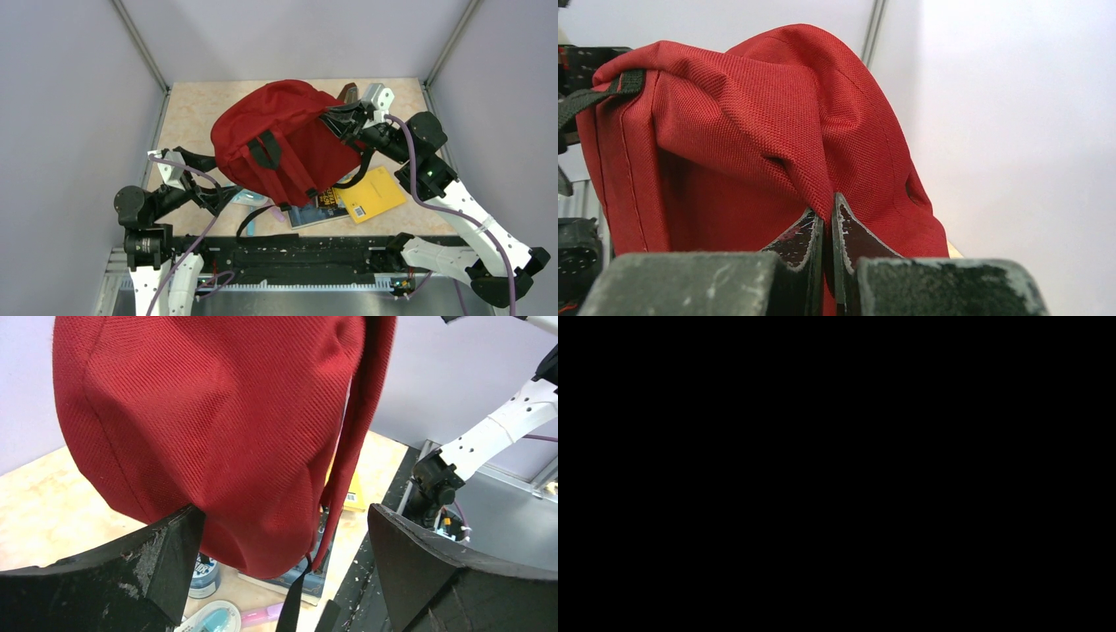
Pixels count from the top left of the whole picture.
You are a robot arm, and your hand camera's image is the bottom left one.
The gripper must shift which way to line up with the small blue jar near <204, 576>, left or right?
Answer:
left
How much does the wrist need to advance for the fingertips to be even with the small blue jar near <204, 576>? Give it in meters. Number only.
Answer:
0.075
